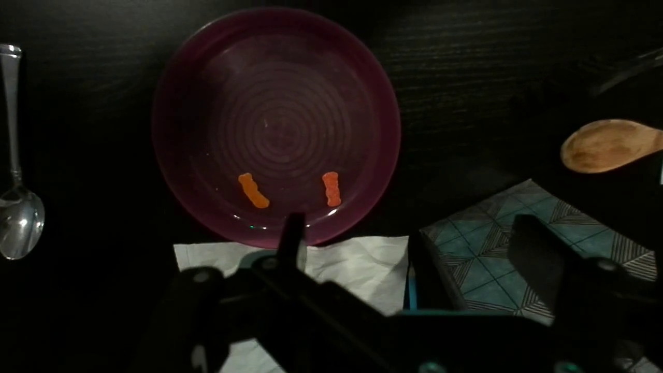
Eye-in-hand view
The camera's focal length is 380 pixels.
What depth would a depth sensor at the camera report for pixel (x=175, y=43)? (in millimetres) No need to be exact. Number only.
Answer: 280
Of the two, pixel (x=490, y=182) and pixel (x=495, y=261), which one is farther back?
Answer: pixel (x=490, y=182)
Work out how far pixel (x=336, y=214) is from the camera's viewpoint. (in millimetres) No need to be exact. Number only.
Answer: 325
